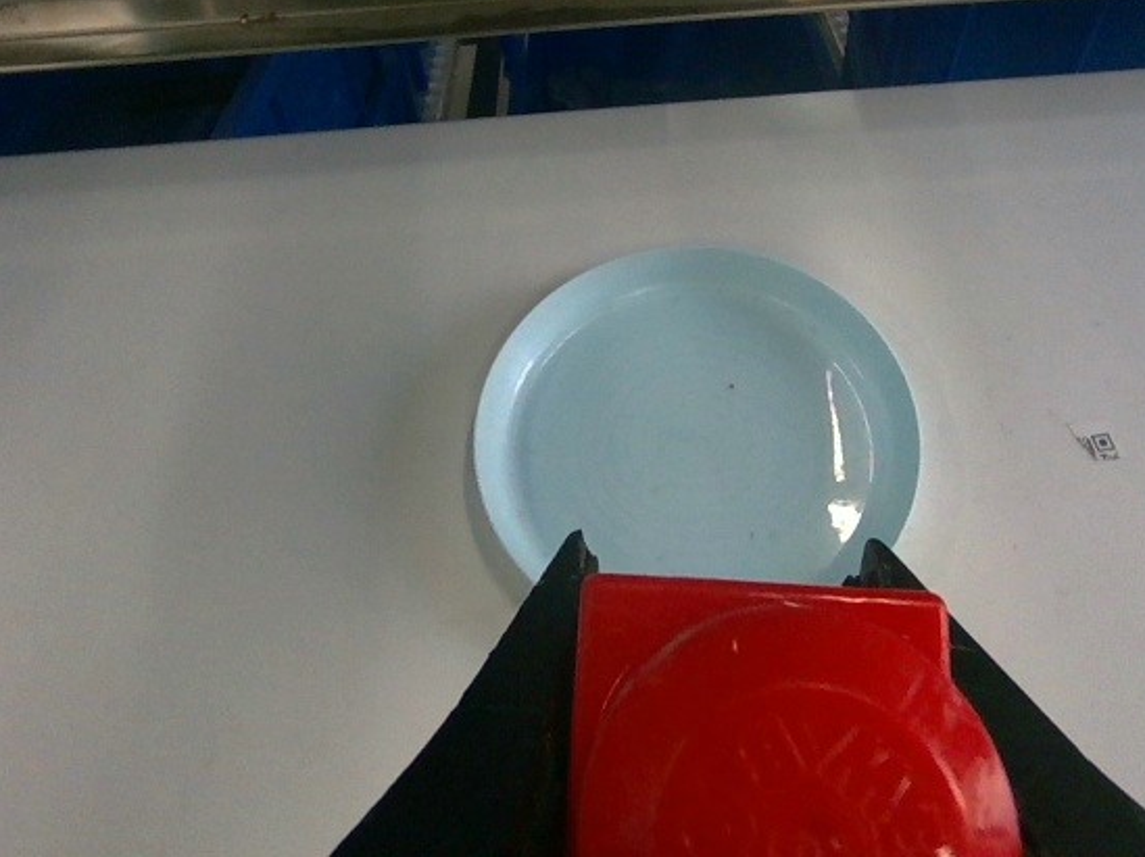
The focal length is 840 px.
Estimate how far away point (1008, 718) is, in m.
0.067
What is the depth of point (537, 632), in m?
0.072
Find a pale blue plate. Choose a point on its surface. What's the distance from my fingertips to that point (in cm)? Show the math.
Where the fingertips would meet: pixel (723, 562), depth ≈ 10.1 cm
Pale blue plate: pixel (695, 407), depth ≈ 36.7 cm
Ahead = object depth − fingertip depth = 36.7 − 10.1 = 26.6 cm
Right of the fingertips ≈ 1.1 cm
Down from the fingertips ≈ -0.8 cm
Distance = √(ahead² + right² + down²) = √(26.6² + 1.1² + (-0.8)²) = 26.6 cm
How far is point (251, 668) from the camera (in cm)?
31.6
